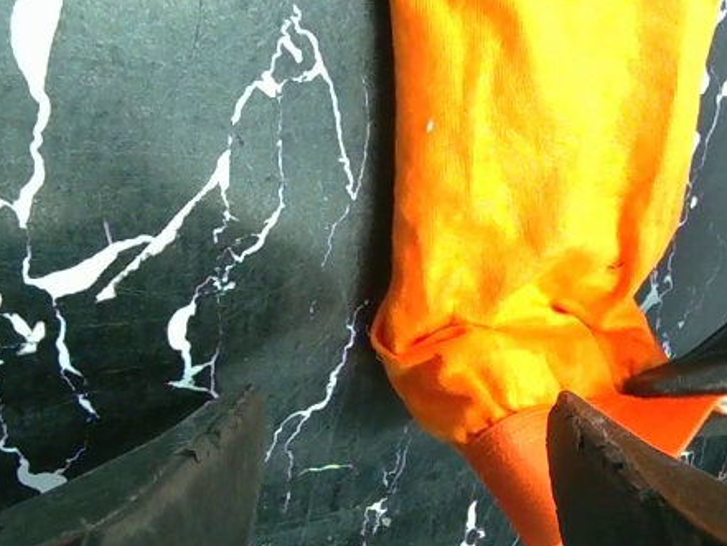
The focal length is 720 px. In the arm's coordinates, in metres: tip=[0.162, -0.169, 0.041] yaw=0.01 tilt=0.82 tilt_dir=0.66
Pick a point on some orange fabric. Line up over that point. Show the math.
Orange fabric: at (556, 7)
Where the gripper would land: (321, 353)
Offset right in the picture: about 0.047 m
Offset up in the picture: about 0.077 m
Picture right, in the arm's axes = (cos(yaw), sin(yaw)) = (cos(0.01), sin(0.01)) = (1.000, 0.010)
Picture up, in the arm's axes = (-sin(yaw), cos(yaw)) = (-0.010, 1.000)
Move = offset right * picture right + offset up * picture up = 0.047 * (1.000, 0.010) + 0.077 * (-0.010, 1.000) = (0.046, 0.077) m
Goal = tip + move = (0.162, -0.169) + (0.046, 0.077) = (0.208, -0.092) m
Length of the move = sqrt(0.046^2 + 0.077^2) = 0.090 m
Already lined up (within 0.02 m)? 0.090 >= 0.02, so no
